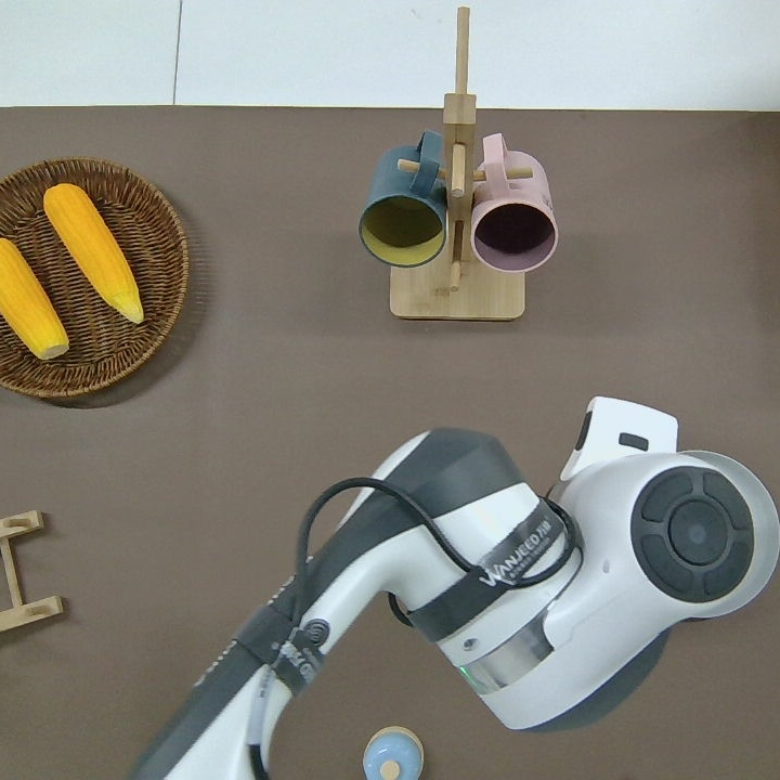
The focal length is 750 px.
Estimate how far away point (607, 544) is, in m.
0.38
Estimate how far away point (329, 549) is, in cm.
38.4
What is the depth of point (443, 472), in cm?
39.1
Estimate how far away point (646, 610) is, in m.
0.37
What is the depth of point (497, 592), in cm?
38.6
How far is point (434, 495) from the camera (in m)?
0.39
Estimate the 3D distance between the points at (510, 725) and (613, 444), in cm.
19.9
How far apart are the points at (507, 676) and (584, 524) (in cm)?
9.0
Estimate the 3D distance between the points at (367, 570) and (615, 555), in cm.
12.5
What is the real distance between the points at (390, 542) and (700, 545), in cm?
15.6
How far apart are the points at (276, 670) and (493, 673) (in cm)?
11.1
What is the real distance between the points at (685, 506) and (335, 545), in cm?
17.8
